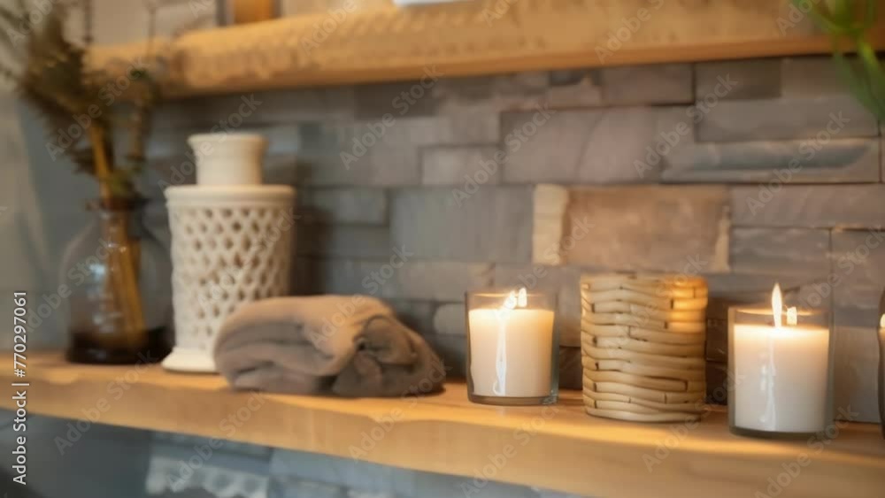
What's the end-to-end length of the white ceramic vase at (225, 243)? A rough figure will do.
8 inches.
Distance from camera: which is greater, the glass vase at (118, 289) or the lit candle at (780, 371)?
The glass vase lies farther out.
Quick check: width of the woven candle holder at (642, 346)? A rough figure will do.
3 inches or so.
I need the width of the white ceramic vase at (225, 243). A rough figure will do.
About 4 inches, judging by the image.
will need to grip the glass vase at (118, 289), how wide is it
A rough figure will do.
Around 4 inches, I'd say.
